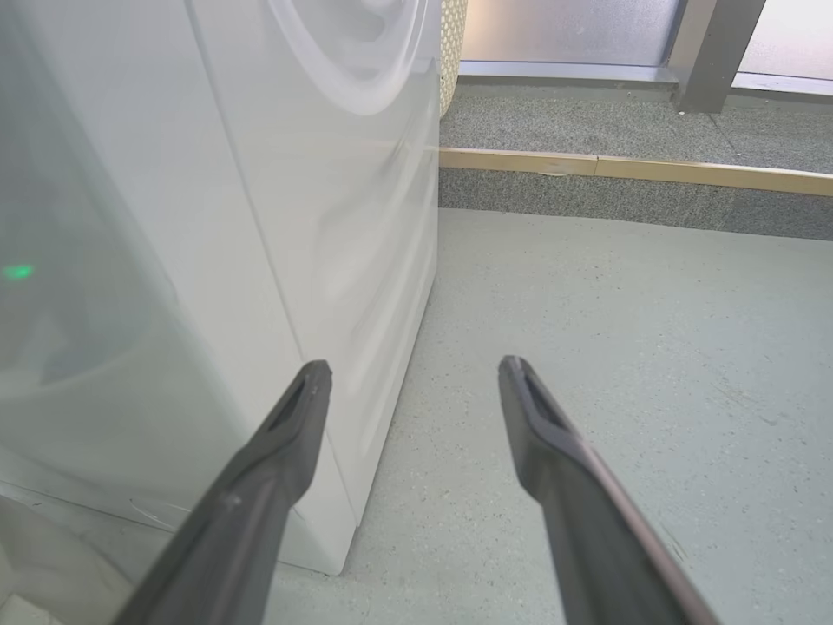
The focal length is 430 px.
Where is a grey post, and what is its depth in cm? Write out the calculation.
Pixel: (707, 81)
Edge pixels: (674, 39), (740, 61)
Size in pixels = sqrt((740 - 674)**2 + (61 - 39)**2) = 70 px
Real size ~ 13.6 cm
Depth = focal length * real size / size in pixels = 430 * 13.6 / 70 = 83.5 cm
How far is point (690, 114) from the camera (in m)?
0.85
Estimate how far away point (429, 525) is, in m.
0.43
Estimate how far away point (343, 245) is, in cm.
26.6
